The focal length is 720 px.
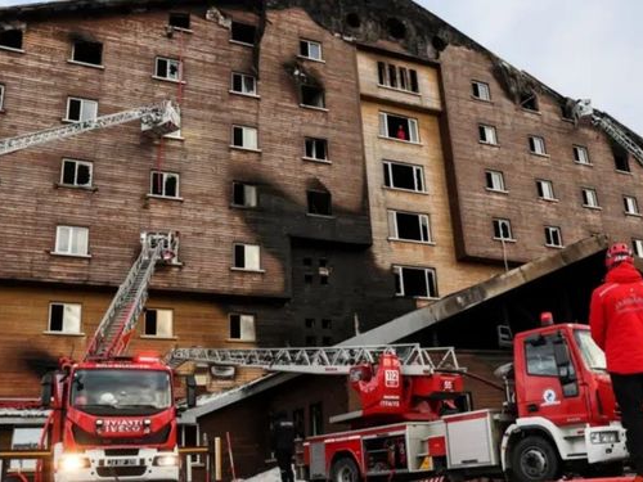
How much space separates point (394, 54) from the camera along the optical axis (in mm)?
37766

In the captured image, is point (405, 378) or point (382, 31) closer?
point (405, 378)

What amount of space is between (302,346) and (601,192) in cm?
2041

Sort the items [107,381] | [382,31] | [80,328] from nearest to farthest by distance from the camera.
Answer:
[107,381] < [80,328] < [382,31]

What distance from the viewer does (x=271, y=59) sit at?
3407 cm

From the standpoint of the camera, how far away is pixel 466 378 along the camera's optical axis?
20945 millimetres

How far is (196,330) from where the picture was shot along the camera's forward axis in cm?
2880

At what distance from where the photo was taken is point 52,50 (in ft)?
98.8

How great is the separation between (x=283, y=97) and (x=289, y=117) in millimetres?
1126

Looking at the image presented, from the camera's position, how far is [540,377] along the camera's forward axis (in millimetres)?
11139

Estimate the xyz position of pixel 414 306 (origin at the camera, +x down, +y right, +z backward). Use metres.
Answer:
(3.02, 4.29, -32.90)

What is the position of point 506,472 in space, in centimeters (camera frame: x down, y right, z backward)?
(357, 284, -1096)

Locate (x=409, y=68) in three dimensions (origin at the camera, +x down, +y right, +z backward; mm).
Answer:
(-9207, 4709, -38205)

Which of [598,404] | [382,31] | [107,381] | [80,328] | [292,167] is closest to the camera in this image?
[598,404]

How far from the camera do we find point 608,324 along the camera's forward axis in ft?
23.4

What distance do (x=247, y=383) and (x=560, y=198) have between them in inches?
818

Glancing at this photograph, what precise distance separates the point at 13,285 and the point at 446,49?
25.3 meters

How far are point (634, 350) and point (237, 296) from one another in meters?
23.6

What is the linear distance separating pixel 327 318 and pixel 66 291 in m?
10.7

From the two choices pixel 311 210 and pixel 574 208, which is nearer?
pixel 311 210

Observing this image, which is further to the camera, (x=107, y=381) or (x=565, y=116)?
(x=565, y=116)

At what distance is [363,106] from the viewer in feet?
119

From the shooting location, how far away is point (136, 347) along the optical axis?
27.5 m
